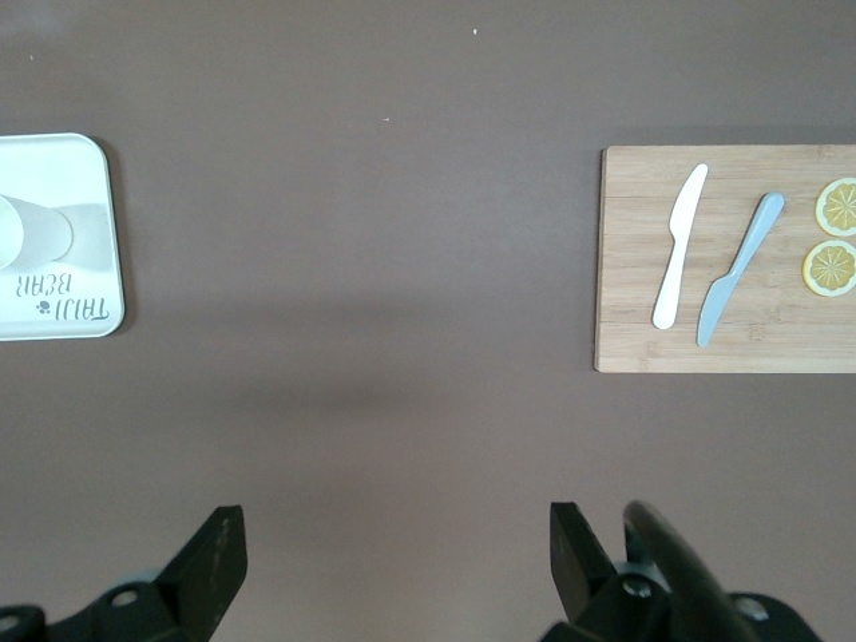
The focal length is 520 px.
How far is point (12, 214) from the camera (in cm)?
48.3
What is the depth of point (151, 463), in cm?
60.2
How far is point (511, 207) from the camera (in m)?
0.55
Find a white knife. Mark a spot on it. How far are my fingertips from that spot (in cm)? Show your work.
Where the fingertips would meet: pixel (397, 511), depth: about 16.4 cm
White knife: pixel (690, 193), depth: about 53.1 cm
Ahead = object depth - fingertip depth = 53.1 - 16.4 = 36.7 cm
Right of the fingertips: about 27.9 cm
Down from the fingertips: about -19.4 cm
Straight-line distance = sqrt(ahead^2 + right^2 + down^2) = sqrt(36.7^2 + 27.9^2 + (-19.4)^2) = 50.0 cm
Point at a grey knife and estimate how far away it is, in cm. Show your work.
Location: (768, 210)
Opposite edges: (696, 337), (777, 192)
Size in the image = sqrt((777 - 696)^2 + (337 - 192)^2) = 166 px
Physical size: about 16.7 cm
Distance from the camera = focal length * physical size / size in the image = 520 * 16.7 / 166 = 52.3 cm
